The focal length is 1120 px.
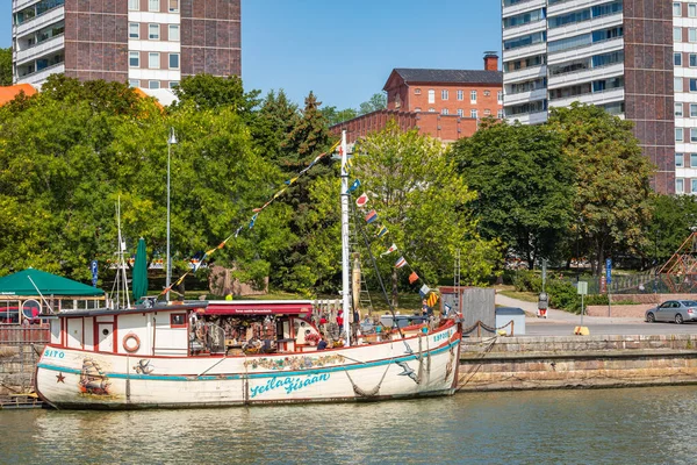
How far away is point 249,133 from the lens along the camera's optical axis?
67.2 m

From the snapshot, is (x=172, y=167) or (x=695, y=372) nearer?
(x=695, y=372)

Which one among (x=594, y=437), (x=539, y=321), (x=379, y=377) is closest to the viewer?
(x=594, y=437)

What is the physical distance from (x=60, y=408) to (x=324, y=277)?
32.3 metres

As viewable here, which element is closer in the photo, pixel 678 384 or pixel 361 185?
pixel 678 384

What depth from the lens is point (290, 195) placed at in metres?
72.1

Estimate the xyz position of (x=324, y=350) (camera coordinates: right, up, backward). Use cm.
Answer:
(-84, -415, -3931)

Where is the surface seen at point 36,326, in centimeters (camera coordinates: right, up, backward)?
(-1192, -357, -4269)

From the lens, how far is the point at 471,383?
43.2 m

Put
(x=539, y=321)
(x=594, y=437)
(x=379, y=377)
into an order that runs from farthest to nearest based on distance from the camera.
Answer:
(x=539, y=321)
(x=379, y=377)
(x=594, y=437)

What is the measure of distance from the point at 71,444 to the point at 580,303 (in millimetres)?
38717

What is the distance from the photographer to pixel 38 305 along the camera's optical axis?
47.5 metres

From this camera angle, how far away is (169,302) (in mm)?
40312

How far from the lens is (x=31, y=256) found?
57625 millimetres

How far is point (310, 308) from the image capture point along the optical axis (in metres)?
42.2

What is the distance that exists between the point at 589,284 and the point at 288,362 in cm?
3514

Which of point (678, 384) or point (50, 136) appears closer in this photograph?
point (678, 384)

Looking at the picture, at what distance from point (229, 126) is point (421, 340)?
2924cm

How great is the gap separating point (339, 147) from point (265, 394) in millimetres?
9810

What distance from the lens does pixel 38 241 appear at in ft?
194

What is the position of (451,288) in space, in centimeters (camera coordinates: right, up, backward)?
(463, -254, -5038)

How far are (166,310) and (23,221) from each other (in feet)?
69.6

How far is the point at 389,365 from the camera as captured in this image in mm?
39844
